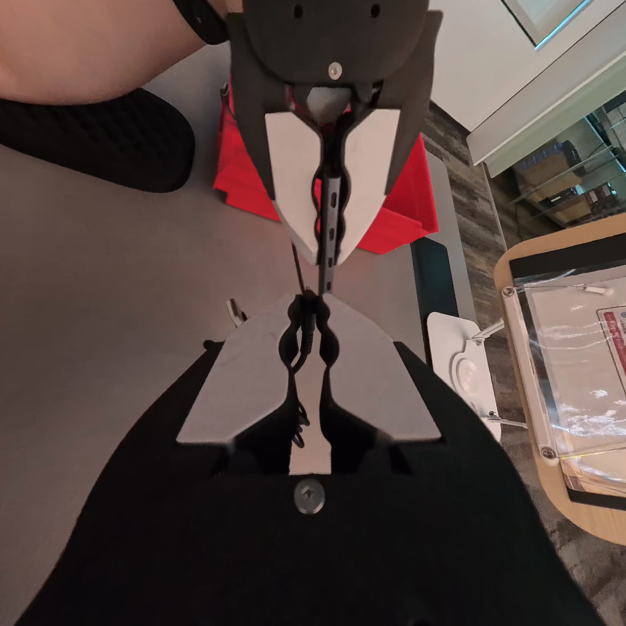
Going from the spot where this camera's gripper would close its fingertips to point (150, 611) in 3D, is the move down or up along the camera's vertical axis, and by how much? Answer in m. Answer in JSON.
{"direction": "down", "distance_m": 0.050}

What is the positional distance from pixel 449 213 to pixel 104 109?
649 millimetres

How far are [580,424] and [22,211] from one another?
1.925 ft

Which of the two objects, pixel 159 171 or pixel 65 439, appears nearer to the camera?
pixel 65 439

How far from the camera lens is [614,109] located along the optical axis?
2.309m

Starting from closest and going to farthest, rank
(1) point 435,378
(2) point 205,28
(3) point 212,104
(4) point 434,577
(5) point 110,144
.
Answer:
(4) point 434,577, (1) point 435,378, (2) point 205,28, (5) point 110,144, (3) point 212,104

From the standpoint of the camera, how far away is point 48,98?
230 millimetres

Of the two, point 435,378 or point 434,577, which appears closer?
point 434,577

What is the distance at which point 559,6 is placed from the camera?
2035 millimetres

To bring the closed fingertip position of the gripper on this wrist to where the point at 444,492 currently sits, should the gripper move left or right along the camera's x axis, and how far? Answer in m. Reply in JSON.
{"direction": "right", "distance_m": 0.027}

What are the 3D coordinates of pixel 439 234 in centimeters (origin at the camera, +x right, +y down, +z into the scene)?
(27.8, -17.2, 57.7)

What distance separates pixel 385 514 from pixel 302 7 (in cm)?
16.4

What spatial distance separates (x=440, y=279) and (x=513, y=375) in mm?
1998

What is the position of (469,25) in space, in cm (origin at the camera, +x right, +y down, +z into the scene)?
(124.6, -228.4, 208.4)

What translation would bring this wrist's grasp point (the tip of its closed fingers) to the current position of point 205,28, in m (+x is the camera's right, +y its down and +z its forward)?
(-0.071, -0.183, 0.031)

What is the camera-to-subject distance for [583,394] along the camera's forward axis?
0.290 metres

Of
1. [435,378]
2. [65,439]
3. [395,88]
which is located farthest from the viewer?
[65,439]

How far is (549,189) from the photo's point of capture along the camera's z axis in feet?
9.389

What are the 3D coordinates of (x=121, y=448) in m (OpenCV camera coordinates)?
(-0.046, 0.032, 0.062)

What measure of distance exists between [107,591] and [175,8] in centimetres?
29.7

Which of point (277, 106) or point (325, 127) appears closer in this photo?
point (277, 106)

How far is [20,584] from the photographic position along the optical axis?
175 millimetres

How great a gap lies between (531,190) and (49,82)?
3.757m

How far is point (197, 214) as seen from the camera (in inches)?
12.23

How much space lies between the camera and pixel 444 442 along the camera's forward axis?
2.49 inches

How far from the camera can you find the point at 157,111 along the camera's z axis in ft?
0.988

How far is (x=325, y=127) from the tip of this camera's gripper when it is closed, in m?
0.126
